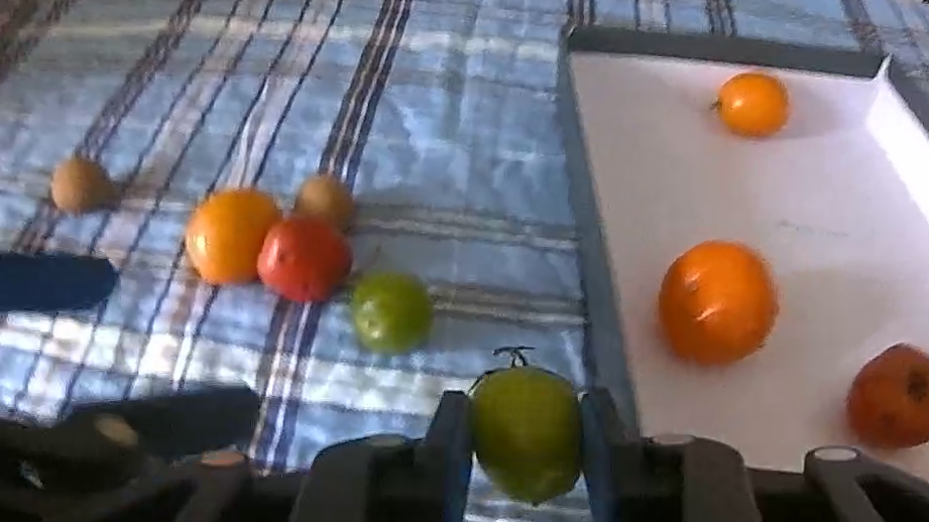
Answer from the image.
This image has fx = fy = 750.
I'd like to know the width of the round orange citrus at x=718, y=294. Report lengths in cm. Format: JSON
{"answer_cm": 3.8}
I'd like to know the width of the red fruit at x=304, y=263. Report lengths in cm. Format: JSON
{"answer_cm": 3.0}
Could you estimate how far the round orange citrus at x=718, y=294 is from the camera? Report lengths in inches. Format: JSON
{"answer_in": 8.7}
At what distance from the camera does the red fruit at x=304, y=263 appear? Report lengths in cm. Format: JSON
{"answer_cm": 24.1}
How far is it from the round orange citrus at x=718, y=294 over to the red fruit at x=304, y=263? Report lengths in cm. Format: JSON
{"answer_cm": 13.3}
